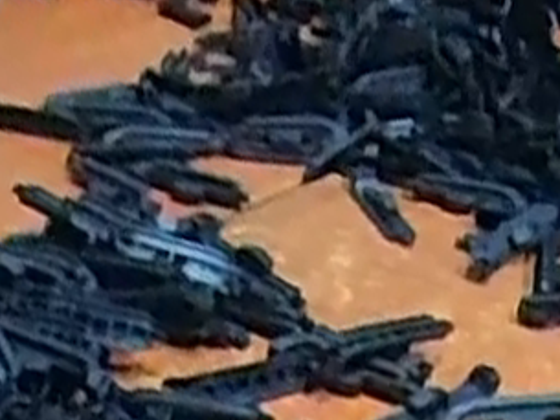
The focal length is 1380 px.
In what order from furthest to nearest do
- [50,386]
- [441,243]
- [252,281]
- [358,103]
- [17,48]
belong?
[17,48]
[358,103]
[441,243]
[252,281]
[50,386]

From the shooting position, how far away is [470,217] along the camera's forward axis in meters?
0.832

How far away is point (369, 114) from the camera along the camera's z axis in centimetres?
91.3

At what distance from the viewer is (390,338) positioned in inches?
26.50

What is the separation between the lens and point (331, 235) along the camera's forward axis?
0.817 m

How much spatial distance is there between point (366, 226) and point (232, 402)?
20.3cm

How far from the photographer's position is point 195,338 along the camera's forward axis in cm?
70.4

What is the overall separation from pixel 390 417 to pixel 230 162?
0.275 m

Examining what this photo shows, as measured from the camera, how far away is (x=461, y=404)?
63.7 centimetres

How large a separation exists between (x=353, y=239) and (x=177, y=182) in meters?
0.115

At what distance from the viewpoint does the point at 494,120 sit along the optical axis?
889 millimetres

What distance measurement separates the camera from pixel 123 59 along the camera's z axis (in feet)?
3.446

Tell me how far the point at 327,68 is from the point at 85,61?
0.201 m

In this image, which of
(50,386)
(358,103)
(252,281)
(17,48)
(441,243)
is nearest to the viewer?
(50,386)

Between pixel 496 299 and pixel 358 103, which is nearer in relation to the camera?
pixel 496 299

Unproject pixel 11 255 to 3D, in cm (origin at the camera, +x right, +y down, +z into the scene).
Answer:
(-13.7, 2.3, 72.3)

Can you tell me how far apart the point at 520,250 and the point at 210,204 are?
0.189 m

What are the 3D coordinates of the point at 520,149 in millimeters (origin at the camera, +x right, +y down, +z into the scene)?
(151, -38, 857)

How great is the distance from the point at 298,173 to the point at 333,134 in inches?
2.12

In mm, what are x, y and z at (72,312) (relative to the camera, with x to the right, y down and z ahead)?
(-98, 49, 666)

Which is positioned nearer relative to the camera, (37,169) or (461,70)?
(37,169)

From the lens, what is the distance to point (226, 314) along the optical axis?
2.336ft

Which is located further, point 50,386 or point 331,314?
point 331,314
